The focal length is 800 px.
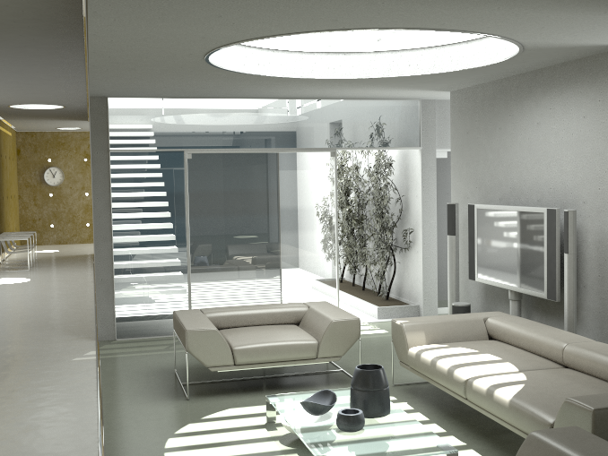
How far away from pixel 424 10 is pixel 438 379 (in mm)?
2620

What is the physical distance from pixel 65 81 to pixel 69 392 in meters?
6.60

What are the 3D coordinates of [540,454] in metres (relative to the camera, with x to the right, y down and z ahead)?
(1.04, 1.00, 3.50)

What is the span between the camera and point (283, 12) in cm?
453

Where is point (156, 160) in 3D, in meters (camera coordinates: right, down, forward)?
(-1.65, -0.75, 8.92)

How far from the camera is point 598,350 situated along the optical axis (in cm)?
521

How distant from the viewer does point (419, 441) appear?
4667 millimetres

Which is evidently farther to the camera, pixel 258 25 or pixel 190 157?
pixel 190 157

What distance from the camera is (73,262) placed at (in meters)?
17.9

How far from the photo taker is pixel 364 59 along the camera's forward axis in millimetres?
7454

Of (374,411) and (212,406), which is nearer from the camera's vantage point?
(374,411)

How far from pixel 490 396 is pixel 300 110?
5.13 meters

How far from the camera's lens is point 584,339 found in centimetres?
558

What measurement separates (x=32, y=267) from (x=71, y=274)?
195 centimetres

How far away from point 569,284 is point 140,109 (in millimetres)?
5024

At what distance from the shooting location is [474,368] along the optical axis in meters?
5.48

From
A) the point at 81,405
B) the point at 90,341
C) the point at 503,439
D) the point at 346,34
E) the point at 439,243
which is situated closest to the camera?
the point at 503,439

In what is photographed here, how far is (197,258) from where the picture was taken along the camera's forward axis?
9.05m

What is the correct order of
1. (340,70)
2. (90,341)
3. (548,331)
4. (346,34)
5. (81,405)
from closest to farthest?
1. (548,331)
2. (81,405)
3. (346,34)
4. (340,70)
5. (90,341)

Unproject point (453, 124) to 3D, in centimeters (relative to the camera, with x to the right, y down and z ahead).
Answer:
(167, -115, 885)

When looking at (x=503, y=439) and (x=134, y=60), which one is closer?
(x=503, y=439)

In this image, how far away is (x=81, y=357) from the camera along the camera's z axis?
8.03 meters

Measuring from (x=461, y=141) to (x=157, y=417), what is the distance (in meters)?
4.58
